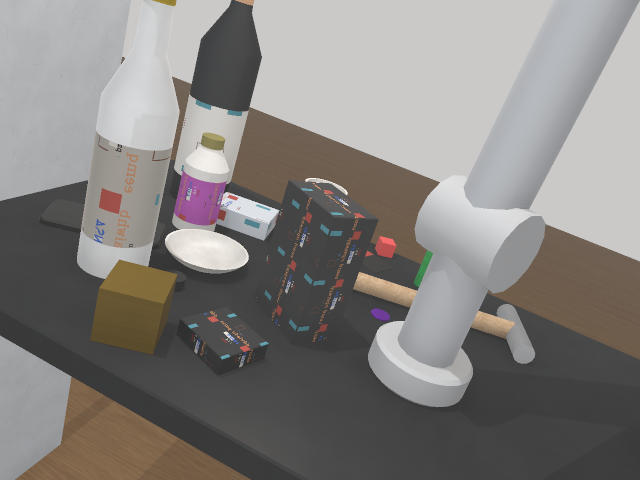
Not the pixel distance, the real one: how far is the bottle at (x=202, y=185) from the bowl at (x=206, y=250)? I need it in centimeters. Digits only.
8.6
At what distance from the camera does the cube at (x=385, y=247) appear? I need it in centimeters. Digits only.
88.1
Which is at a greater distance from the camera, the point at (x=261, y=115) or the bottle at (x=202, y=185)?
point at (x=261, y=115)
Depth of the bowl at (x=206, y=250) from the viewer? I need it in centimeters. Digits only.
71.7
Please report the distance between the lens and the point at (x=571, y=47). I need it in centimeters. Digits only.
45.8
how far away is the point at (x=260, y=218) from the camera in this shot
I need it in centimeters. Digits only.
80.1
